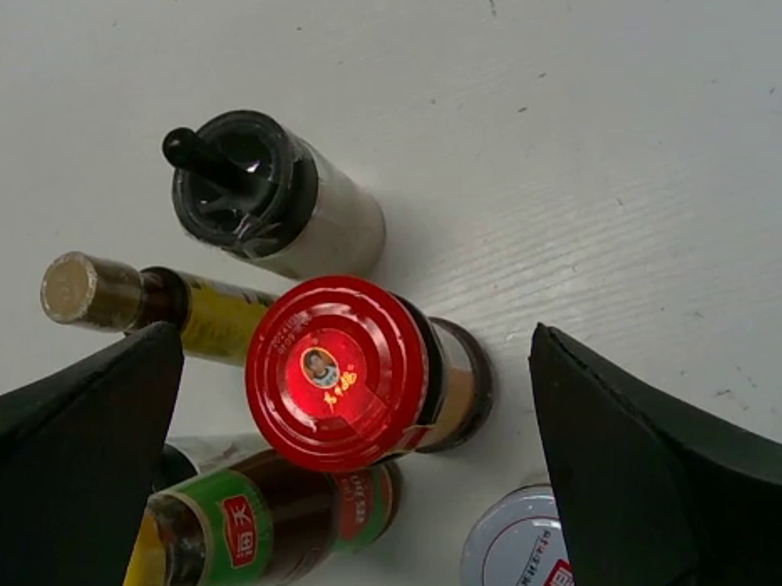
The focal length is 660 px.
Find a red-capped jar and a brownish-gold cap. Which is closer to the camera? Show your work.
Red-capped jar: at (357, 382), depth ~ 21.5 cm
Brownish-gold cap: at (92, 292), depth ~ 23.9 cm
Comparison: 21.5 < 23.9
Closer: red-capped jar
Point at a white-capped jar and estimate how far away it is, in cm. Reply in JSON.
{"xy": [518, 583], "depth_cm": 22.2}
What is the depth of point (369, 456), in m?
0.209
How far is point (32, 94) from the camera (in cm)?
49.4
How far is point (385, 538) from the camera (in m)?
0.335
